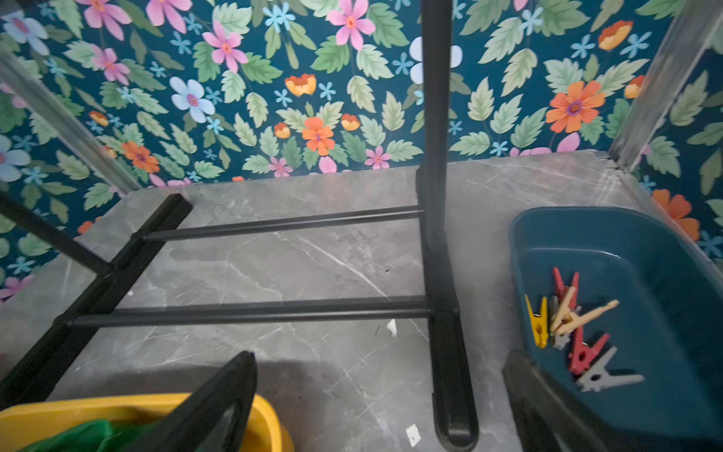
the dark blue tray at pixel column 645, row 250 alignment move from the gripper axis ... 0.314m right; 0.073m down.
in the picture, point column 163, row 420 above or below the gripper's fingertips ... Below.
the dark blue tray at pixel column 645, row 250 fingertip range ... 0.374m.
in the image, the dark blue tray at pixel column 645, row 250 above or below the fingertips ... Above.
